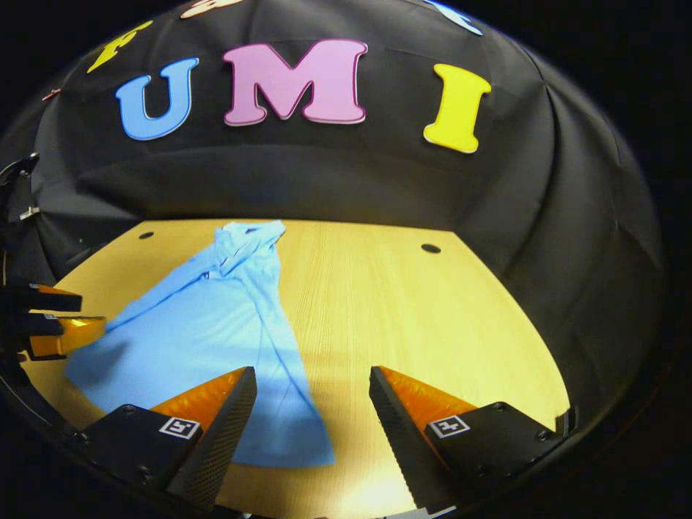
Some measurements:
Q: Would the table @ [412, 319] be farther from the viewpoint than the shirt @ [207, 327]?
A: Yes.
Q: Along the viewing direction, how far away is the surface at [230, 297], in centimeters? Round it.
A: 35 centimeters.
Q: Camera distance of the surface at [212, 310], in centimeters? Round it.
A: 32 centimeters.
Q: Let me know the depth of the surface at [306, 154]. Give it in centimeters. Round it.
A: 54 centimeters.
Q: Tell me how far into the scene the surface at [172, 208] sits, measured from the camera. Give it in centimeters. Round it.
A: 61 centimeters.
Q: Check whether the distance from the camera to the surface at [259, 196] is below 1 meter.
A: Yes.
